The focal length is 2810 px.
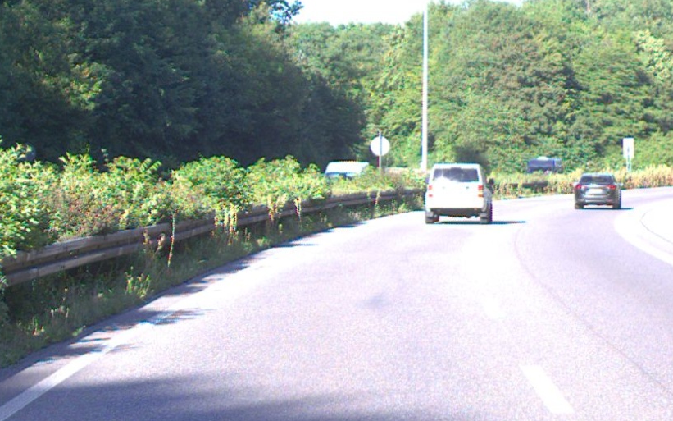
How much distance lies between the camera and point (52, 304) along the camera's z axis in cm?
2806

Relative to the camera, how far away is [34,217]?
2493 cm

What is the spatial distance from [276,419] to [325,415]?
40 centimetres

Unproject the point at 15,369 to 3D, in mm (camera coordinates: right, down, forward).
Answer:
(-2394, 1180, 20986)

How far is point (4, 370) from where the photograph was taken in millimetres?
20860

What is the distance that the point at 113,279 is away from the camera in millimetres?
32857

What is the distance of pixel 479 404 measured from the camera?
720 inches

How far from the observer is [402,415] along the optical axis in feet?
57.6

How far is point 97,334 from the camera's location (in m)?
24.9

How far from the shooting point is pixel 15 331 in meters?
23.1

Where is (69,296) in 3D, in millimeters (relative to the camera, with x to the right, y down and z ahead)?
(-2687, 859, 28298)

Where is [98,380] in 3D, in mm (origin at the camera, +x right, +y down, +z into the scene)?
(-1703, 1205, 20124)

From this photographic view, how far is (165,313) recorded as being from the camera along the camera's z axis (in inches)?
1135
